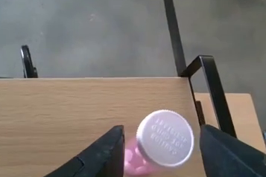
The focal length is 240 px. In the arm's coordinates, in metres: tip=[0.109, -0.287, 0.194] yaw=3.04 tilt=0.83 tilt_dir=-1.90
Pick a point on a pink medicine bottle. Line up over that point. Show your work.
Pink medicine bottle: at (162, 141)
Going straight down, the gripper lands at: (167, 134)
Offset right in the picture ≈ -0.003 m
Offset up in the picture ≈ -0.003 m
Picture right, in the arm's axes = (cos(yaw), sin(yaw)) = (cos(3.04), sin(3.04)) = (-0.995, 0.101)
Picture up, in the arm's axes = (-sin(yaw), cos(yaw)) = (-0.101, -0.995)
Move = offset right × picture right + offset up × picture up = -0.003 × (-0.995, 0.101) + (-0.003) × (-0.101, -0.995) = (0.003, 0.003) m
Goal = tip + move = (0.109, -0.287) + (0.003, 0.003) = (0.112, -0.284) m
Length of the move = √(0.003² + 0.003²) = 0.004 m
Lined up already (within 0.02 m)? 0.004 < 0.02, so yes
